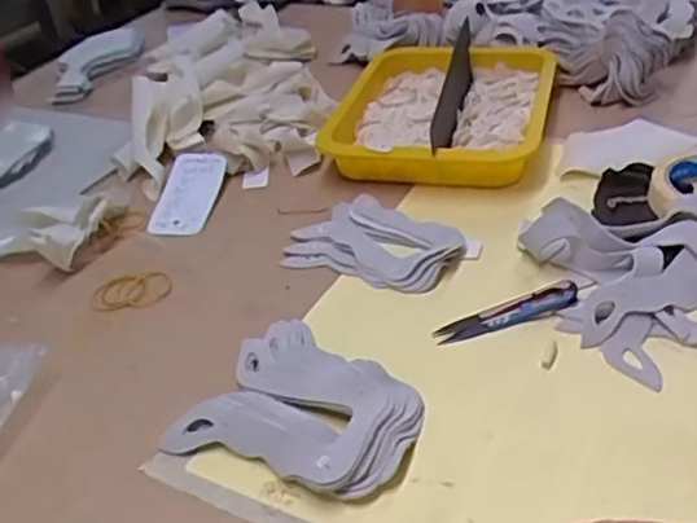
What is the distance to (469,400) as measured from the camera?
44.5cm

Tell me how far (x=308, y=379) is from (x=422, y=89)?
1.437 ft

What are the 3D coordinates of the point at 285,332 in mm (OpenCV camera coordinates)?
(-42, 47, 493)

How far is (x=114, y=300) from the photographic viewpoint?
560 millimetres

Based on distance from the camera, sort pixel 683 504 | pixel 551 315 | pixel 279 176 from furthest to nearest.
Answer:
pixel 279 176, pixel 551 315, pixel 683 504

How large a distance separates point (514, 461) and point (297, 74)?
0.557 metres

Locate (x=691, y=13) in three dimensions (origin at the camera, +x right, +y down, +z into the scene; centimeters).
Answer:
(37.0, -26.8, 79.0)

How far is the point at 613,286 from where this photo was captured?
1.577 ft

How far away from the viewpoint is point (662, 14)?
31.04 inches

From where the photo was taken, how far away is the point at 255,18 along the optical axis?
3.593 ft

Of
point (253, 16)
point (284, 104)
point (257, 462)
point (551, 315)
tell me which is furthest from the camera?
point (253, 16)

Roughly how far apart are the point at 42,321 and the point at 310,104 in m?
0.365

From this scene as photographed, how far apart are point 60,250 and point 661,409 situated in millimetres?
449

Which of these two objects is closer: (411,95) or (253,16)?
(411,95)

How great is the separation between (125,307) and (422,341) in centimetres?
22.9

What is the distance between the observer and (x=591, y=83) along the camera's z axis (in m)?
0.758

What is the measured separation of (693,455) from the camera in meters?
0.390

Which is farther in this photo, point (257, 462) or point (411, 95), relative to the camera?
point (411, 95)

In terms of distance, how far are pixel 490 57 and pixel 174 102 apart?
13.51 inches

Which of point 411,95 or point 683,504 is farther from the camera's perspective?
point 411,95

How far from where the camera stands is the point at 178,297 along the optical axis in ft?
1.818

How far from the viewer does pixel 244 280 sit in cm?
56.5

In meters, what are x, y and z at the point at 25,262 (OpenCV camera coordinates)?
(-0.270, 0.001, 0.613)
